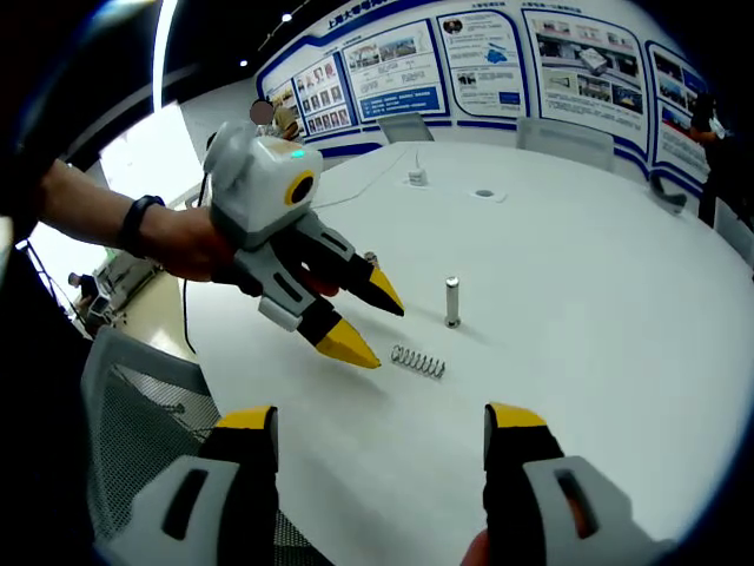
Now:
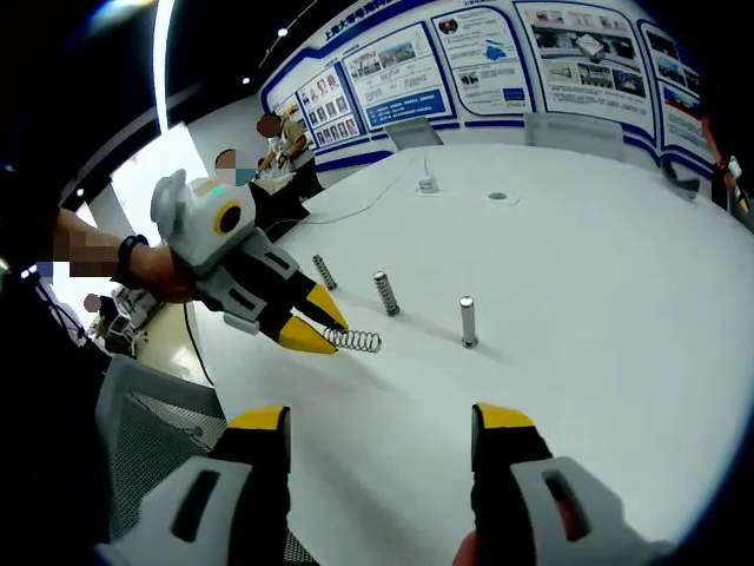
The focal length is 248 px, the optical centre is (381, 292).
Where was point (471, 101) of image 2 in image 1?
[466, 101]
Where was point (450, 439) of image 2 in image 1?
[435, 412]
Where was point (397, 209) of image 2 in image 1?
[386, 198]
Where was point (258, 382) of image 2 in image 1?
[244, 357]
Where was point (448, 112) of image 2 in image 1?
[441, 110]
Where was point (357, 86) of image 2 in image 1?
[354, 77]
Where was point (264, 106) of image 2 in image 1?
[258, 90]
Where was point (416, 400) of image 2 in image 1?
[402, 374]
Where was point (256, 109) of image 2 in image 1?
[249, 92]
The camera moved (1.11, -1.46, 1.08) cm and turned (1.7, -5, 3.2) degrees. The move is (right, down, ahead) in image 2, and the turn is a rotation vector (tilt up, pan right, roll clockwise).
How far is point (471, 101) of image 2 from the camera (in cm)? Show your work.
Match in image 1: (466, 101)
Lens distortion: too large to triangulate
Estimated depth ≈ 156.2 cm
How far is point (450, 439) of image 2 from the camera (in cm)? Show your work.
Match in image 1: (435, 412)
Lens distortion: too large to triangulate
Estimated depth ≈ 16.6 cm
